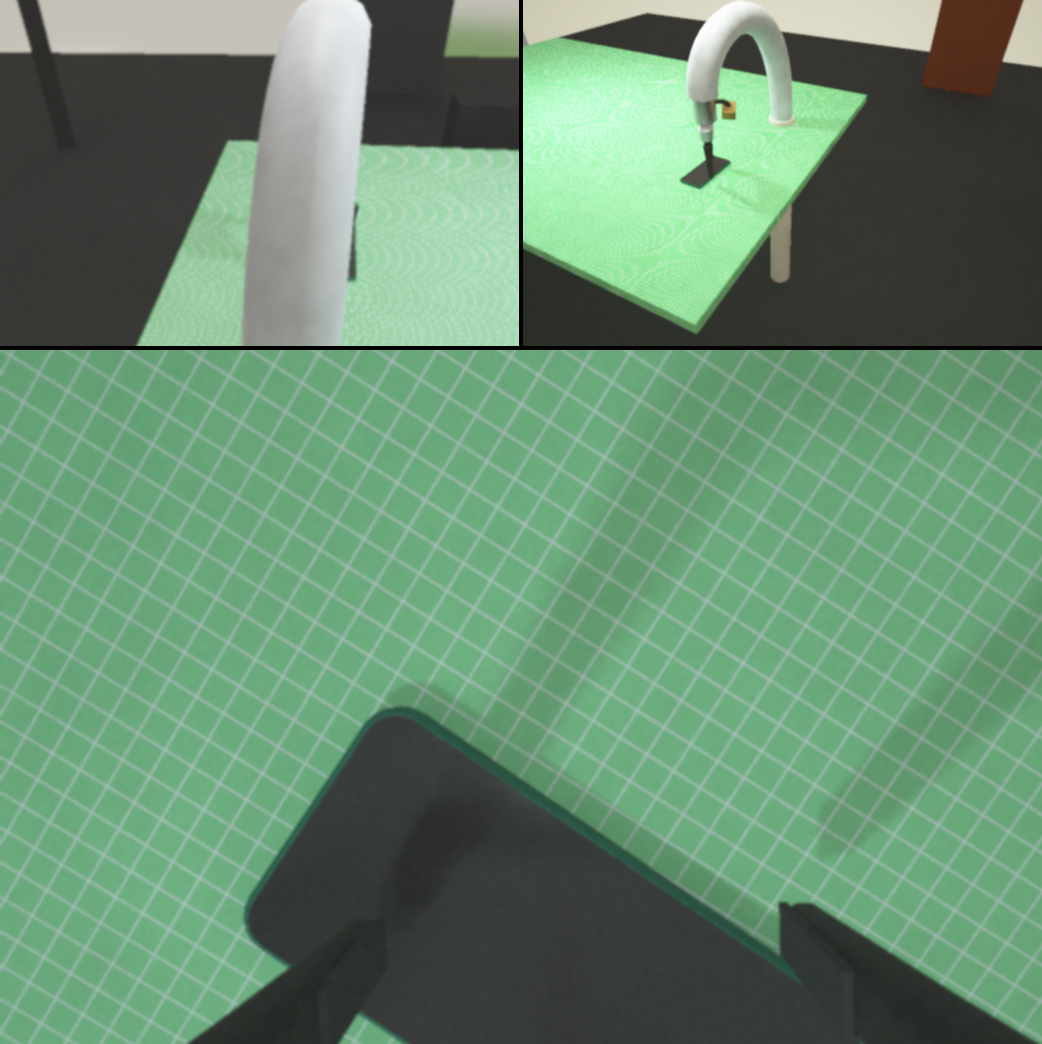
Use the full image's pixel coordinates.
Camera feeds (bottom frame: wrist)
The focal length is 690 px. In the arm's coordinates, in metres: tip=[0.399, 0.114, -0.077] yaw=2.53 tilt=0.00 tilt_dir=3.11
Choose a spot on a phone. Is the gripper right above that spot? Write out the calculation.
Phone: at (547, 956)
Going straight down, the gripper lands at: (581, 917)
Error right in the image: about -0.009 m
Error up in the image: about -0.010 m
Image right, in the arm's axes = (cos(yaw), sin(yaw)) = (cos(2.53), sin(2.53)) = (-0.819, 0.574)
Image up, in the arm's axes = (-sin(yaw), cos(yaw)) = (-0.574, -0.819)
Move = error right * image right + error up * image up = -0.009 * (-0.819, 0.574) + (-0.010) * (-0.574, -0.819) = (0.013, 0.003) m
New position = tip + move = (0.399, 0.114) + (0.013, 0.003) = (0.412, 0.117) m
Length of the move = sqrt(0.013^2 + 0.003^2) = 0.013 m
Lined up (within 0.02 m)? 0.013 < 0.02, so yes
